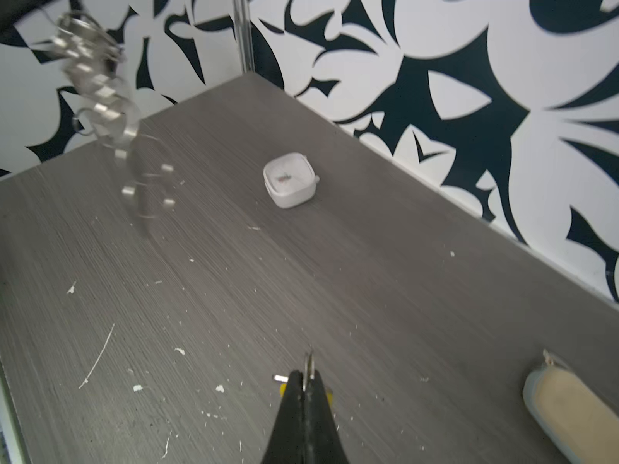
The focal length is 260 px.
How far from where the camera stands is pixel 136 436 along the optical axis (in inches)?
11.85

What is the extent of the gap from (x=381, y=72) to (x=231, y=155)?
358 millimetres

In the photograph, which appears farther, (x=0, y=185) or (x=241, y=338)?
(x=0, y=185)

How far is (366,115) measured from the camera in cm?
62.1

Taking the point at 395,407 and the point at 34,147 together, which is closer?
the point at 395,407

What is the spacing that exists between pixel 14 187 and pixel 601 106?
3.243 feet

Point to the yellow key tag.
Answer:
[282, 389]

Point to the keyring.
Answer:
(110, 116)

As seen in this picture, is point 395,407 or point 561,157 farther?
point 561,157

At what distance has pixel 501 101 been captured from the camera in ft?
1.407

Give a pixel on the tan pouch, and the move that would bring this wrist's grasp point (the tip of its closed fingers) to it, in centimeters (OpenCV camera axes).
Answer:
(576,418), offset (31.1, 14.9, 20.9)

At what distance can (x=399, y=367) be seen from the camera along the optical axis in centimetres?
36.0

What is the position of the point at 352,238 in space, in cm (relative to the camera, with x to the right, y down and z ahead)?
(7.7, 1.2, 47.4)

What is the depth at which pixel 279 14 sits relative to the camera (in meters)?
0.653

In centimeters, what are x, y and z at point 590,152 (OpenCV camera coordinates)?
(40.6, -10.8, 38.6)

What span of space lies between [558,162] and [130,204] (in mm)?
741

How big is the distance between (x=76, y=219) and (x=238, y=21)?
2.079 ft

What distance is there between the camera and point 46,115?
0.563 meters

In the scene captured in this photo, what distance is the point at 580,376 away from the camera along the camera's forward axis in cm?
36.9

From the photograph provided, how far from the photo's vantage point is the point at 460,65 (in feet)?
1.453
